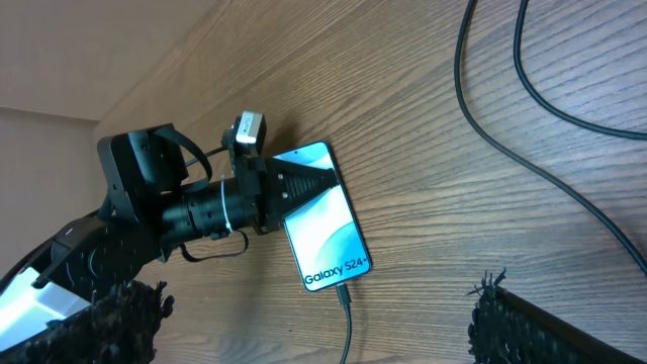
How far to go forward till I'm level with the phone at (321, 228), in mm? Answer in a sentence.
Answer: The approach depth from the fingertips to the phone at (321, 228) is about 247 millimeters.
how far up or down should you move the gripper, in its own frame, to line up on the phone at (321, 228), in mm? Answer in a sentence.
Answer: In the gripper's frame, the vertical correction needed to align with the phone at (321, 228) is 134 millimeters down.
